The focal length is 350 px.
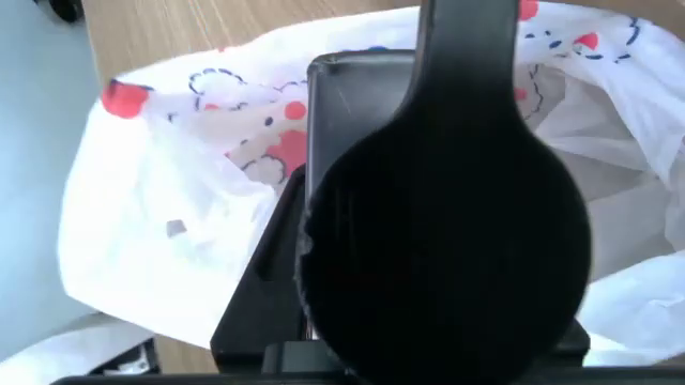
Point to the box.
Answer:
(341, 96)

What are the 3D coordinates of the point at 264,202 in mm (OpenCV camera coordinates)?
(-52, 8, 234)

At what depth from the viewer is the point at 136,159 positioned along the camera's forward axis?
0.632 feet

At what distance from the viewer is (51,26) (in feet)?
4.760

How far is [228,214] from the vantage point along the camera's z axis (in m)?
0.220

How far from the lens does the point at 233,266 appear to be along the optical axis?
209mm

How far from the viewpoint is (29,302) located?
969 mm

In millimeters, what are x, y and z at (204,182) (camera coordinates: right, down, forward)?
(-87, -6, 218)

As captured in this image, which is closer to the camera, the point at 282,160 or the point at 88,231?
the point at 88,231

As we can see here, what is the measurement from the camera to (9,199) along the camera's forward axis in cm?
110.9

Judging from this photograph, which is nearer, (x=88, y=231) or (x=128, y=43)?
(x=88, y=231)

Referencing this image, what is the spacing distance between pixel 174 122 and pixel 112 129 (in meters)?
0.036

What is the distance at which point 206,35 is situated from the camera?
12.56 inches

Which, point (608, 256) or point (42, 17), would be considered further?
point (42, 17)

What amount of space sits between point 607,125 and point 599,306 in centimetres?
10.5

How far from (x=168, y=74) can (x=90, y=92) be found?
4.661ft

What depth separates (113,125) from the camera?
189 mm

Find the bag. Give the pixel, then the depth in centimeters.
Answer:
[161, 214], 19.3 centimeters

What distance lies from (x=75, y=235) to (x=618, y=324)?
0.808 feet
